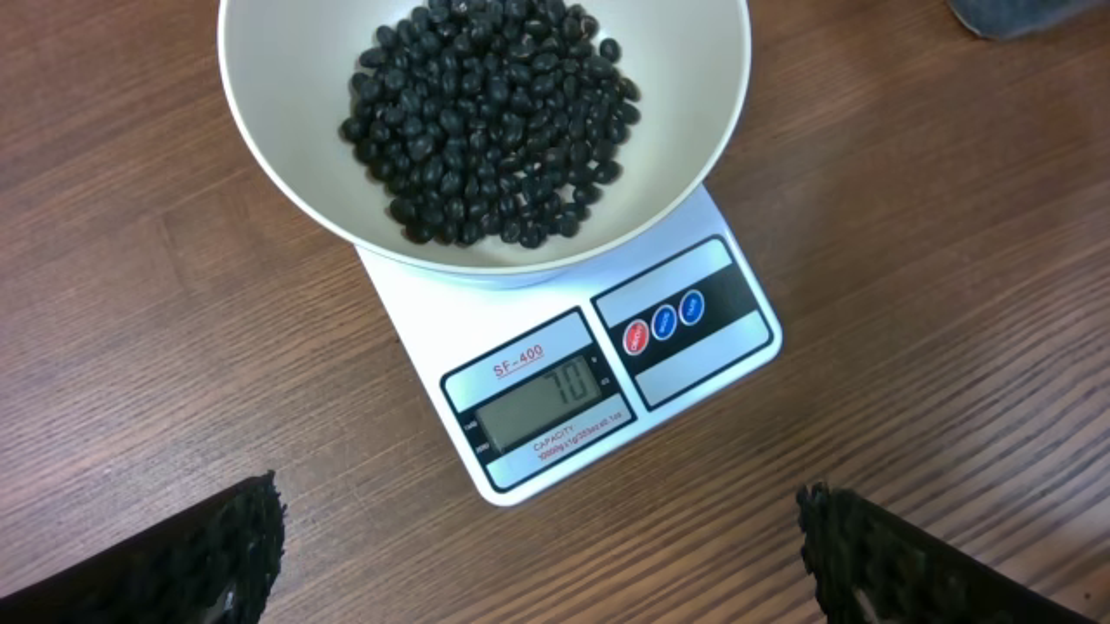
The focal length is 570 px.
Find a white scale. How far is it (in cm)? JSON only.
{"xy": [568, 361], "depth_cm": 24.2}
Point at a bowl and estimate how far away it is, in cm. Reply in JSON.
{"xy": [295, 42], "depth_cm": 20.3}
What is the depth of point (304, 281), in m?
0.261
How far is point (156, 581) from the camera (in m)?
0.066
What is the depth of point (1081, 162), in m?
0.300
